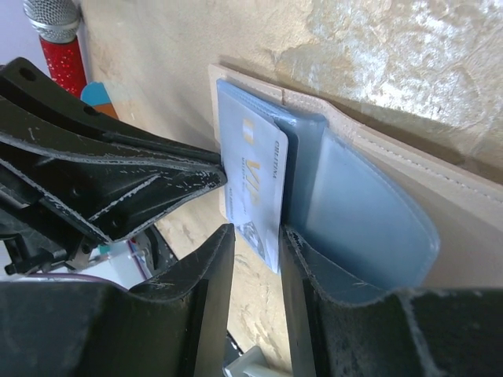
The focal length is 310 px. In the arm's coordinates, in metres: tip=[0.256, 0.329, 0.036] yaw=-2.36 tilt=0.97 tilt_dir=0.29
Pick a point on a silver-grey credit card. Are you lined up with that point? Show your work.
Silver-grey credit card: pixel (254, 144)
Where the gripper would land if lowered straight down: (263, 226)
Error right in the image ~ -0.003 m
Error up in the image ~ 0.042 m
Image right, in the arm's axes = (cos(yaw), sin(yaw)) = (cos(-2.36), sin(-2.36)) = (-0.710, -0.704)
Image up, in the arm's axes = (-sin(yaw), cos(yaw)) = (0.704, -0.710)
Move = error right * image right + error up * image up = -0.003 * (-0.710, -0.704) + 0.042 * (0.704, -0.710) = (0.032, -0.028) m
Target = tip + move = (0.256, 0.329) + (0.032, -0.028) = (0.288, 0.301) m
Length of the move = sqrt(0.032**2 + (-0.028)**2) = 0.043 m
Lined up (within 0.02 m)? 0.043 >= 0.02, so no
